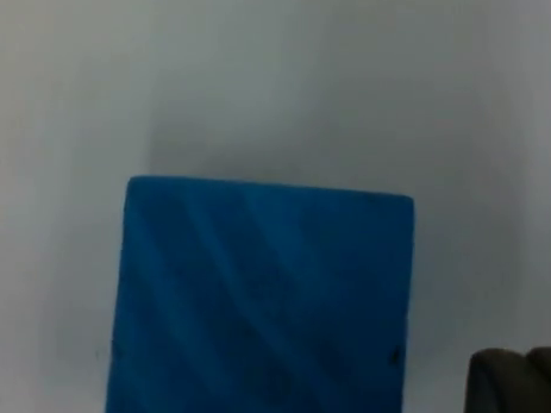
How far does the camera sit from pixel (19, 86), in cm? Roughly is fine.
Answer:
18 cm
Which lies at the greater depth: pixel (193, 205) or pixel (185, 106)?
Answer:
pixel (185, 106)
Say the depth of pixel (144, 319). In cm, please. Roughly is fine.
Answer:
12 cm
